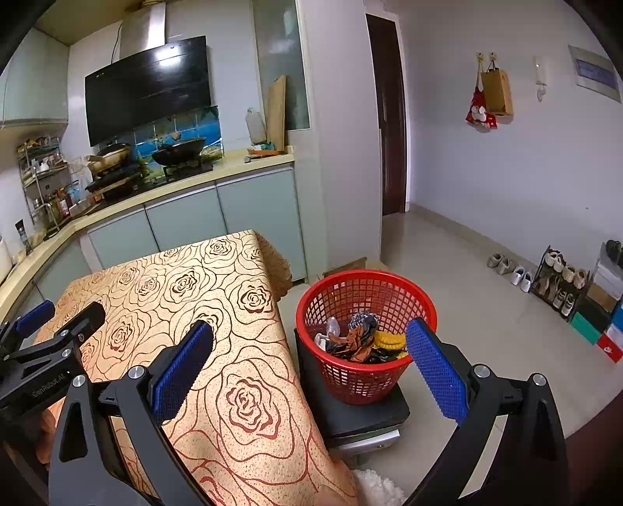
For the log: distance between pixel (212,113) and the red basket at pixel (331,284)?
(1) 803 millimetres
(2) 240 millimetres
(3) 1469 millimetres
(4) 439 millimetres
3
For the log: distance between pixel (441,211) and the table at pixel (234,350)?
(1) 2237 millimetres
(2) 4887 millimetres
1
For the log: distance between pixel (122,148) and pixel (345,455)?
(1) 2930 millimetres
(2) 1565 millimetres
2
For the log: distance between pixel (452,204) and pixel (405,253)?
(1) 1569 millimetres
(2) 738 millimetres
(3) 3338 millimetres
2
